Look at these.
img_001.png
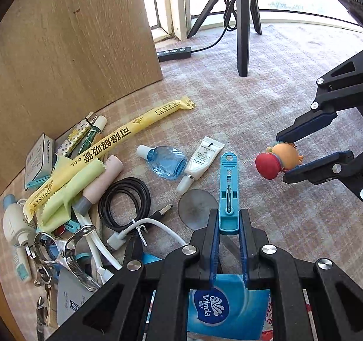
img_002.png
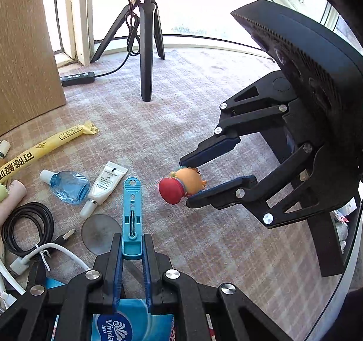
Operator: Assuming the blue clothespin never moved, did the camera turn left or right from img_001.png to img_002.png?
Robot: right
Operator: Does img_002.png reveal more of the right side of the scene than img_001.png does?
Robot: yes
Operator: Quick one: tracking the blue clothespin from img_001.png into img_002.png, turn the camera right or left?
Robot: left
